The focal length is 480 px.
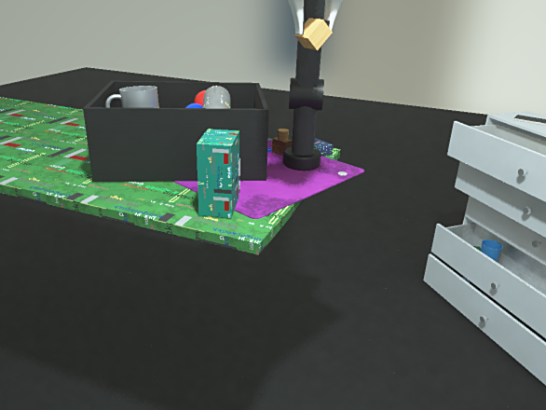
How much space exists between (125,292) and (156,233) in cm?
52.4

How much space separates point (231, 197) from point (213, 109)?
230 millimetres

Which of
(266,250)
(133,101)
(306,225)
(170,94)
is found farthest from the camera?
(306,225)

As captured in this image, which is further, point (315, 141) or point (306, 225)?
point (306, 225)

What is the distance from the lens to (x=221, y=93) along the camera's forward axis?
1144mm

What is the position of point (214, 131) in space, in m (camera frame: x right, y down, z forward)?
(-0.117, -0.147, 0.973)

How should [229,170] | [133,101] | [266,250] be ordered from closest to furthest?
1. [229,170]
2. [133,101]
3. [266,250]

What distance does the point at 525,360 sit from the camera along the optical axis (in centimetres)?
173.4

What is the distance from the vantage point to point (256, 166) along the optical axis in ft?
3.697

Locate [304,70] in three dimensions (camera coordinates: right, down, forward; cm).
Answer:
(7.2, -31.2, 112.0)

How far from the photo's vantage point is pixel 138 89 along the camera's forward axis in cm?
117.6

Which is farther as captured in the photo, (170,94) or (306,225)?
(306,225)

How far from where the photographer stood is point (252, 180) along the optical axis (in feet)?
3.743

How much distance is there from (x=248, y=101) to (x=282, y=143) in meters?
0.167

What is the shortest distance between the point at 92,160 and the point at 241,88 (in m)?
0.463

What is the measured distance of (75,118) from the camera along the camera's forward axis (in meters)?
1.571

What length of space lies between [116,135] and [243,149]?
0.924 ft

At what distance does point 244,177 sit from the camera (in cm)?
113.6

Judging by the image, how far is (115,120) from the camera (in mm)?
1048

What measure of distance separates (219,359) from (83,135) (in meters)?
0.897

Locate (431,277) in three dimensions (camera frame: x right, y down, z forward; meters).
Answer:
(0.705, 0.320, 2.158)

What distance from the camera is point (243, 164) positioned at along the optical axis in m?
1.122
